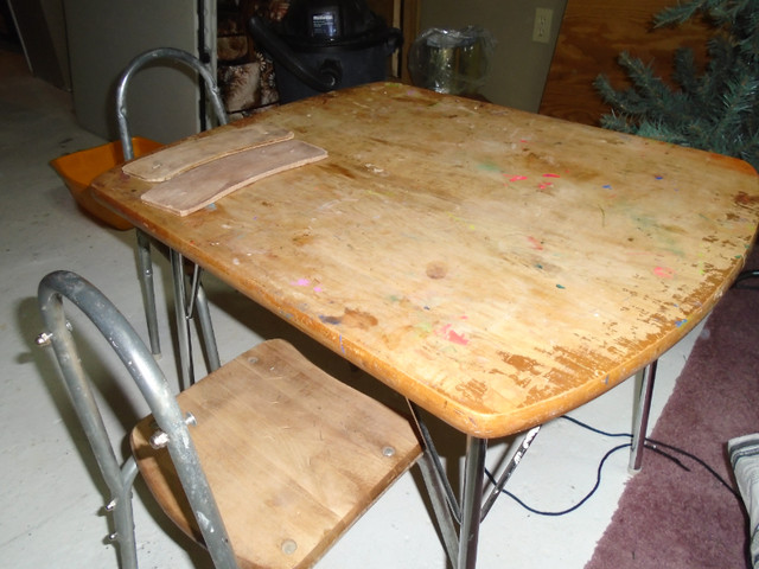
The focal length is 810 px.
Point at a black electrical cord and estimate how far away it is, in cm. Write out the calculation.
Position in the image: (646, 443)
Endpoints: (492, 481), (703, 460)
Span in pixels = √((703 - 492)² + (481 - 460)²) = 212 px
Real span ≈ 36.9 cm
Distance from the camera = focal length · real span / span in pixels = 810 · 36.9 / 212 = 141.0 cm
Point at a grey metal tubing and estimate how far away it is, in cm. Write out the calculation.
Position in the image: (128, 154)
Endpoints: (159, 48), (180, 356)
Span in pixels = √((180 - 159)² + (356 - 48)²) = 309 px
Real span ≈ 49.8 cm
Distance from the camera = focal length · real span / span in pixels = 810 · 49.8 / 309 = 130.5 cm
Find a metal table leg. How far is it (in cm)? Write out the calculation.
Position in the image: (182, 319)
Endpoints: (176, 251), (187, 387)
Span in pixels = √((187 - 176)² + (387 - 251)²) = 136 px
Real span ≈ 21.8 cm
Distance from the camera = focal length · real span / span in pixels = 810 · 21.8 / 136 = 129.8 cm
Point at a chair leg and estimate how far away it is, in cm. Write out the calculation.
Position in the image: (148, 289)
Endpoints: (138, 229), (155, 355)
Span in pixels = √((155 - 138)² + (355 - 229)²) = 127 px
Real span ≈ 22.8 cm
Distance from the camera = focal length · real span / span in pixels = 810 · 22.8 / 127 = 145.4 cm
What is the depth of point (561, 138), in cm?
120.7
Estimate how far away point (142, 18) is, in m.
2.135
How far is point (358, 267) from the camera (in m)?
0.952
